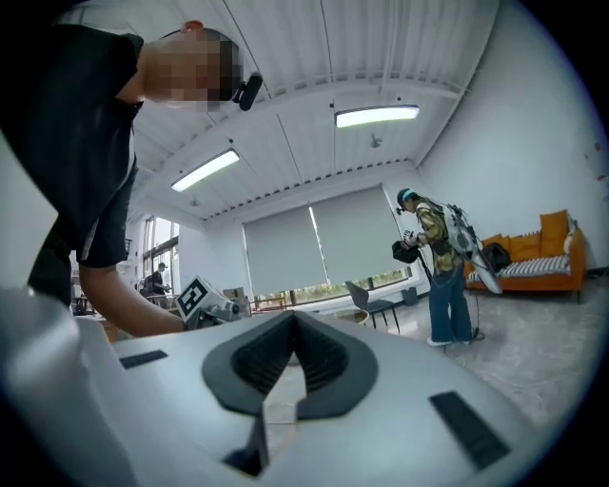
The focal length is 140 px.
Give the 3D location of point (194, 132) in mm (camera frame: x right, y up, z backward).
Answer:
(-1356, 1497, -1404)

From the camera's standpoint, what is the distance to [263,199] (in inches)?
135.95

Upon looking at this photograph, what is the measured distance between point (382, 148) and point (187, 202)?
438.7 centimetres

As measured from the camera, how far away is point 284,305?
126.43 inches

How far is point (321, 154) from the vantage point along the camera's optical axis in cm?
238.0

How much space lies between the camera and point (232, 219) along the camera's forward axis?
12.108 ft

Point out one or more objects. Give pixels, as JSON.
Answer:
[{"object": "orange sofa", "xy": [538, 255]}, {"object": "backpack", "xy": [461, 231]}]

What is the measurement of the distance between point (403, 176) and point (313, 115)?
2668mm

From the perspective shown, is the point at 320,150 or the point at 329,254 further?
the point at 329,254

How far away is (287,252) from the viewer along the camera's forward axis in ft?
11.027

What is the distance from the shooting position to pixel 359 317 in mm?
1550

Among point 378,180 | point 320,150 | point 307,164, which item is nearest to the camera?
point 320,150

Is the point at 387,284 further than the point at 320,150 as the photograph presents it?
Yes

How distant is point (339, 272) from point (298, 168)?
7.669 feet

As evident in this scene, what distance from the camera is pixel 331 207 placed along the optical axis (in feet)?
10.821

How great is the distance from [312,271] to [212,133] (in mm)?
3042

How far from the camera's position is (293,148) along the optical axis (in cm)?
215.3

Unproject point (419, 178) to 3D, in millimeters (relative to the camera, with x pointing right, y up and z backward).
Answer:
(3021, 1594, -2687)
